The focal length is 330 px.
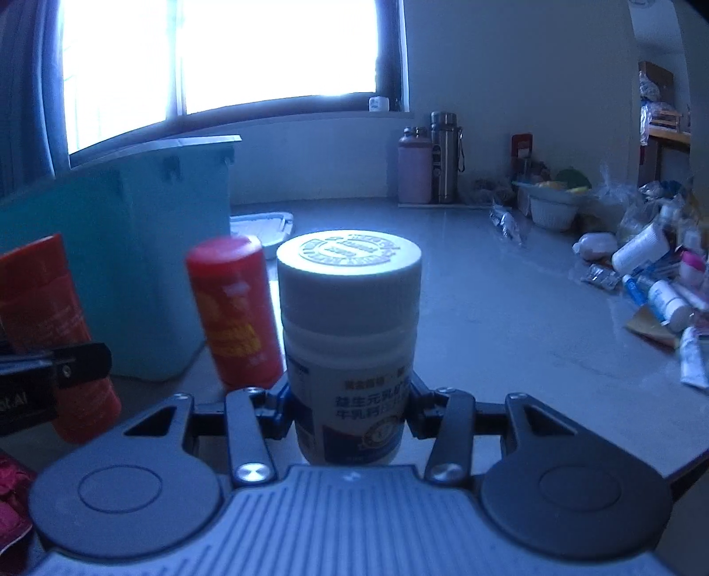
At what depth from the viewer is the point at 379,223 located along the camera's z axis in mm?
622

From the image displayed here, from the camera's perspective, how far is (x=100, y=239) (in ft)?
0.531

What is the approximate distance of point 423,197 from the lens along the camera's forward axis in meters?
0.751

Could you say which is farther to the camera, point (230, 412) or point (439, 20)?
point (439, 20)

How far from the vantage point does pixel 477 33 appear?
626 millimetres

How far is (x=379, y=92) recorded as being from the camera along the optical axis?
0.849 meters

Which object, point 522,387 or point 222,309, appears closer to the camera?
point 222,309

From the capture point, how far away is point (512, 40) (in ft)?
2.034

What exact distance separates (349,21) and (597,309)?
1.030 m

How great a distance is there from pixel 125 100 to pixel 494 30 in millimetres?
1226

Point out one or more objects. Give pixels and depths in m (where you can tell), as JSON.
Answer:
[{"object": "white bowl", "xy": [554, 208], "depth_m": 0.553}, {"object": "red jar", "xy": [49, 328]}, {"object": "red tube", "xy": [235, 315], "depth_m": 0.185}, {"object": "white pill bottle", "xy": [350, 337], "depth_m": 0.084}]

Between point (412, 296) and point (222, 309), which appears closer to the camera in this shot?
point (412, 296)

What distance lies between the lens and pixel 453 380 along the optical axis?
0.231m

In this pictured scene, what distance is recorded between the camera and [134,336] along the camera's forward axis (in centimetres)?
20.5

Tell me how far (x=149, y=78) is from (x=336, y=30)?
2.159ft

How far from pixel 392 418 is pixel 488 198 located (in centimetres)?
77.8

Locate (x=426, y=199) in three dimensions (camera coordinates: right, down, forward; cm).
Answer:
(18.8, -23.6, 75.4)

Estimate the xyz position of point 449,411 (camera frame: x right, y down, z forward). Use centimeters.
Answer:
(2.7, 3.0, 8.3)
